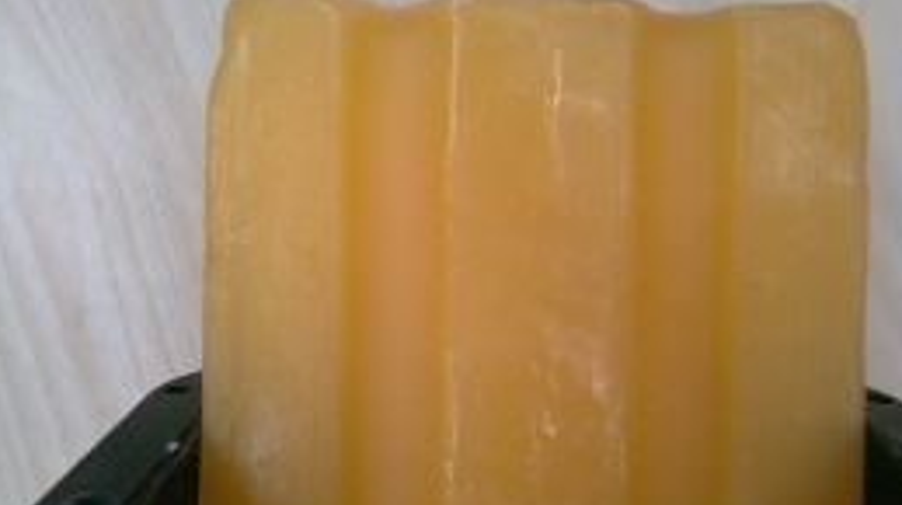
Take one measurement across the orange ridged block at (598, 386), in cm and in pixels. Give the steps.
Physical span ≈ 6.7 cm
Opposite edges: (208, 380), (863, 391)
Span in pixels = sqrt((863 - 208)^2 + (391 - 380)^2) = 655 px
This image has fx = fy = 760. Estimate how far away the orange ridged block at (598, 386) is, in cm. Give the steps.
Distance = focal length * physical span / span in pixels = 760 * 6.7 / 655 = 7.8 cm
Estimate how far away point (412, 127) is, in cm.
7.6
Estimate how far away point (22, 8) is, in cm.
15.0
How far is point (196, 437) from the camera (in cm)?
7.9
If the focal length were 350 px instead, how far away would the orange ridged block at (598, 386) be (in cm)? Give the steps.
Distance = focal length * physical span / span in pixels = 350 * 6.7 / 655 = 3.6 cm
